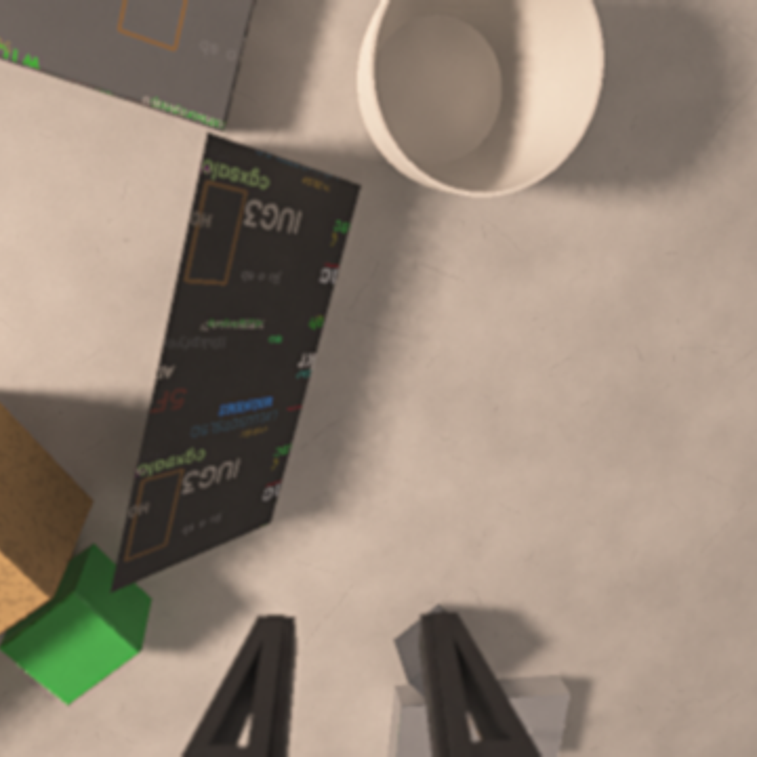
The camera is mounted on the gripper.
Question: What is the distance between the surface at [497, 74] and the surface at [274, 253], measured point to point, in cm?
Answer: approx. 11.6cm

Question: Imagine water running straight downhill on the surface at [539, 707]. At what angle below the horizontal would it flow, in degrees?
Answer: approx. 2°

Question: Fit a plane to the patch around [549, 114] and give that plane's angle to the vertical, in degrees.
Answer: approx. 7°

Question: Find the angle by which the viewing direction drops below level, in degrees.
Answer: approx. 70°

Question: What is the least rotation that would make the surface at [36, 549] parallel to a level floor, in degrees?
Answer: approx. 90°

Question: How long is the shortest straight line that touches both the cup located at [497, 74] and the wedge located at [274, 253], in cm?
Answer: approx. 1.8cm

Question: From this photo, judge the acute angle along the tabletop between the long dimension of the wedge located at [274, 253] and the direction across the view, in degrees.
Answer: approx. 74°

